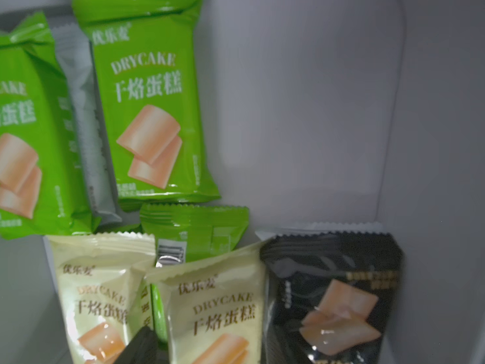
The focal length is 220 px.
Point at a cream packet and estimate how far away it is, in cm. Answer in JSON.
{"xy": [212, 289], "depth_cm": 9.3}
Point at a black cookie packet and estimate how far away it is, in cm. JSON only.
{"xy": [335, 273], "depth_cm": 8.3}
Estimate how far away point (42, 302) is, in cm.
13.1
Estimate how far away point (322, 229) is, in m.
0.106
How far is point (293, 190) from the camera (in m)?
0.108
